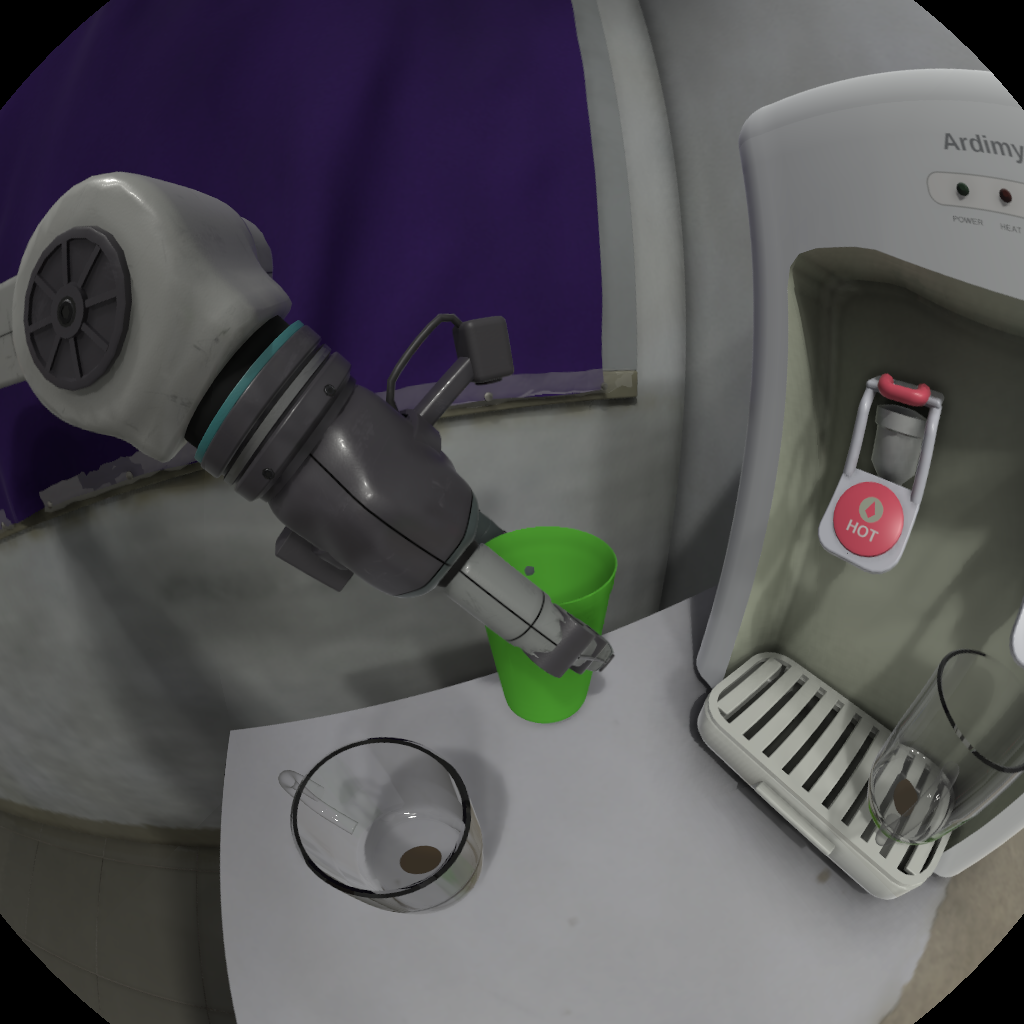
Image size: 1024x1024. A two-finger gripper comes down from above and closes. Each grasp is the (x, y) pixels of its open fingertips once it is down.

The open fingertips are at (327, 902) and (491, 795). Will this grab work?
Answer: Yes

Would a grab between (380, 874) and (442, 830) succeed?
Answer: No

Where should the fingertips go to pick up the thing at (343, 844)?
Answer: [[357, 907], [482, 811]]

